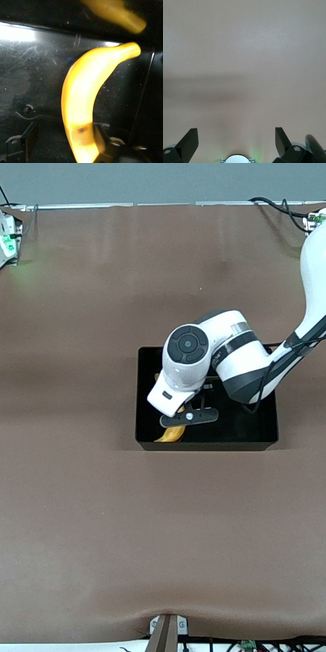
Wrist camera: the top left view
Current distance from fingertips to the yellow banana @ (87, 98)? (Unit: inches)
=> 2.3
